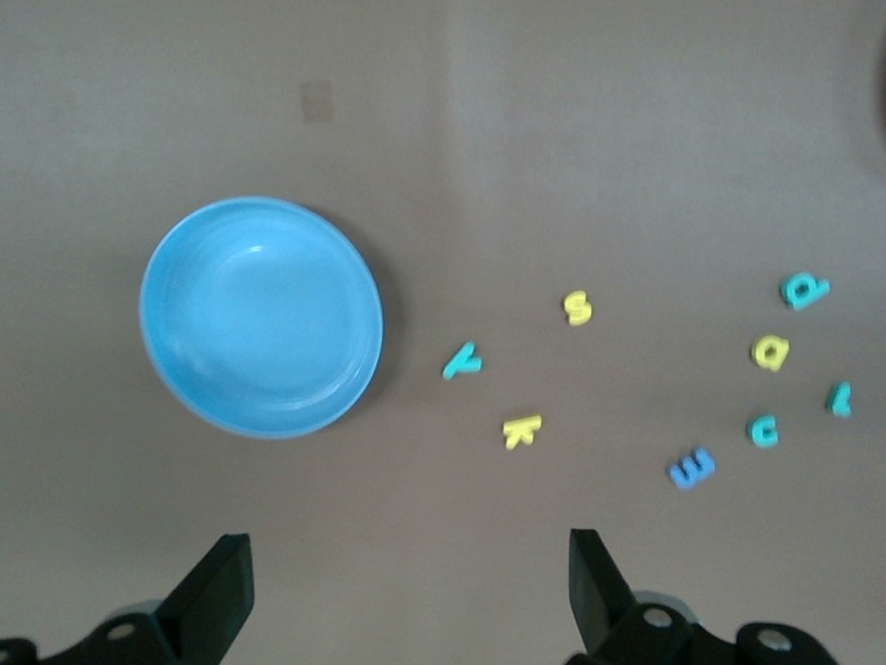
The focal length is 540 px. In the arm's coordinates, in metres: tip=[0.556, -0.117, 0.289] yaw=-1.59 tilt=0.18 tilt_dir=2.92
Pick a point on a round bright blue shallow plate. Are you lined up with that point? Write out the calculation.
Round bright blue shallow plate: at (259, 308)
Going straight down, the gripper lands at: (447, 318)
Gap right in the picture: about -0.157 m
Gap up in the picture: about 0.012 m
Picture right, in the arm's axes = (cos(yaw), sin(yaw)) = (cos(-1.59), sin(-1.59)) = (-0.019, -1.000)
Picture up, in the arm's axes = (-sin(yaw), cos(yaw)) = (1.000, -0.019)
Move = gap right * picture right + gap up * picture up = -0.157 * (-0.019, -1.000) + 0.012 * (1.000, -0.019) = (0.015, 0.157) m
Target = tip + move = (0.556, -0.117) + (0.015, 0.157) = (0.571, 0.040) m
Distance to move = sqrt(0.015^2 + 0.157^2) = 0.158 m
Lined up (within 0.02 m)? 0.158 >= 0.02, so no
